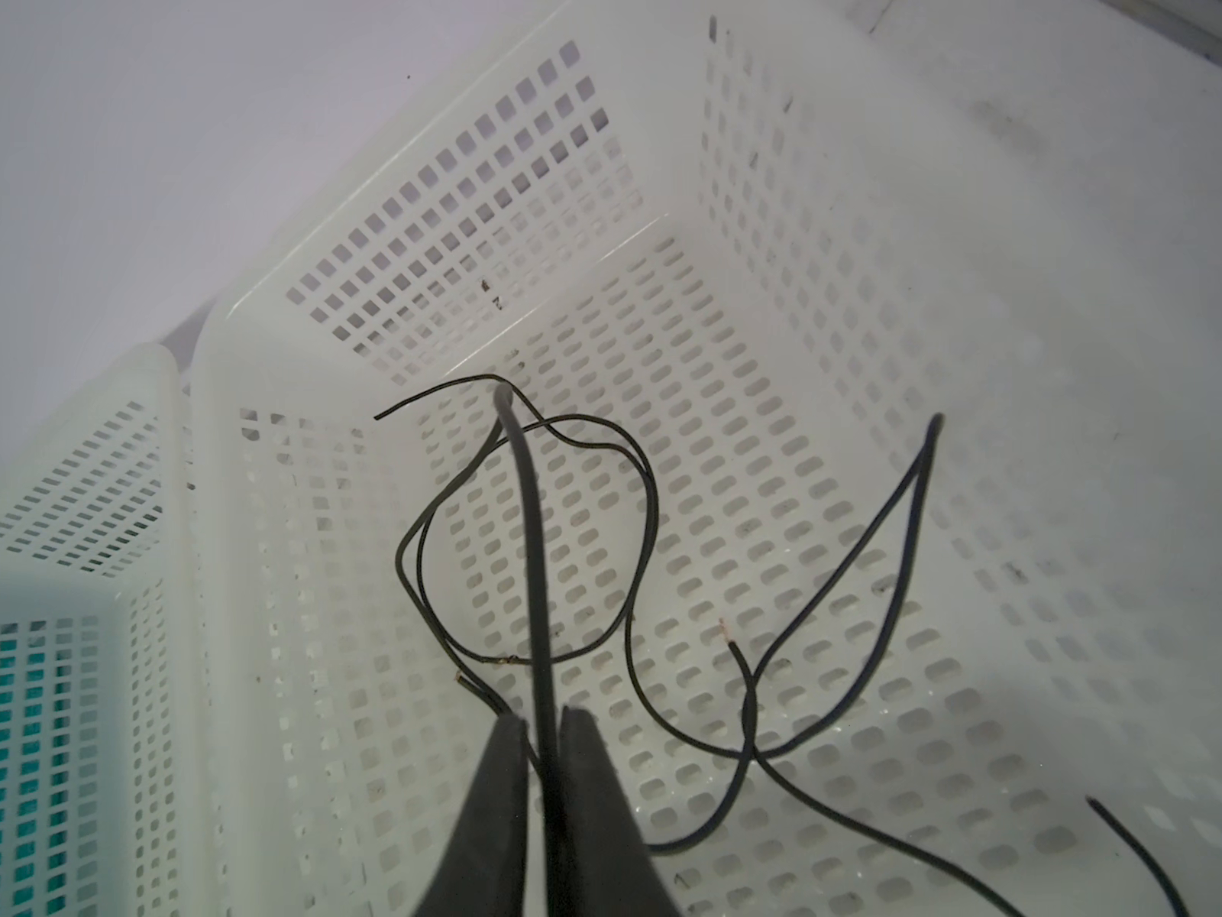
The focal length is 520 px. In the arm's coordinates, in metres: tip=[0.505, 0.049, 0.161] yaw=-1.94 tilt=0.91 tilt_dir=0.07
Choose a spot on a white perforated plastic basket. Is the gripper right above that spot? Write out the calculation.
White perforated plastic basket: pixel (36, 807)
Spot straight below the gripper: (691, 681)
Offset right in the image ≈ -0.387 m
Offset up in the image ≈ -0.075 m
Image right, in the arm's axes = (cos(yaw), sin(yaw)) = (cos(-1.94), sin(-1.94)) = (-0.361, -0.933)
Image up, in the arm's axes = (-sin(yaw), cos(yaw)) = (0.933, -0.361)
Move = offset right · image right + offset up · image up = -0.387 · (-0.361, -0.933) + (-0.075) · (0.933, -0.361) = (0.070, 0.388) m
Goal = tip + move = (0.505, 0.049) + (0.070, 0.388) = (0.575, 0.437) m
Length of the move = √(0.070² + 0.388²) = 0.394 m
Lined up (within 0.02 m)? 0.394 ≥ 0.02, so no
